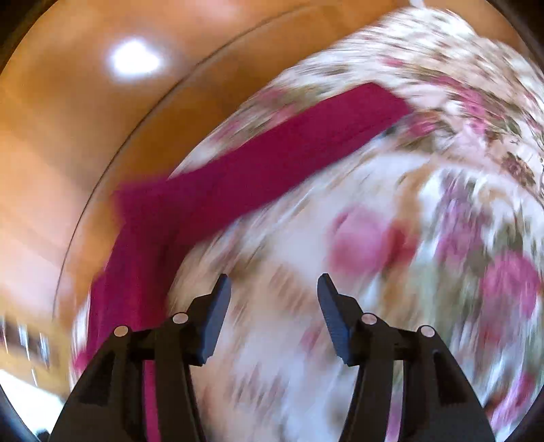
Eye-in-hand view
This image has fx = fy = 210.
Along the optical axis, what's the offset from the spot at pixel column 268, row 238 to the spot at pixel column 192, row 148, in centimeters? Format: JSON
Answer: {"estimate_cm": 28.1}
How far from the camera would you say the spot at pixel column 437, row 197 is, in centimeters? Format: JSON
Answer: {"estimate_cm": 11.7}
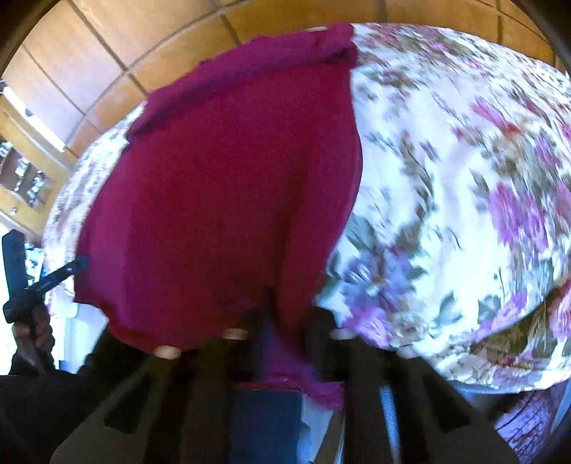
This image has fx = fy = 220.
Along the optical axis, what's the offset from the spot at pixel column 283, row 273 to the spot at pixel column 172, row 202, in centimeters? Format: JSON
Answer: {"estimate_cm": 6.1}
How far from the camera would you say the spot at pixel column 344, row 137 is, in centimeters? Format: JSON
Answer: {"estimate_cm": 14.1}
